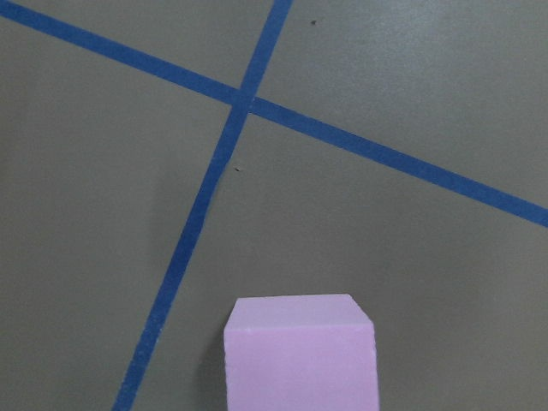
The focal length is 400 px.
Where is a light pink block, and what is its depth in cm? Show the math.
Location: (300, 351)
Edges: (225, 352), (375, 352)
Size in the image = 375 − 225 = 150 px
Actual size ≈ 6.2 cm
Depth = focal length × actual size ÷ size in the image = 400 × 6.2 ÷ 150 = 16.5 cm
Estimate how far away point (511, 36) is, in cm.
22.7
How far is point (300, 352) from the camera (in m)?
0.163
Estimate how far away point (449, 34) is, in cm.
22.7
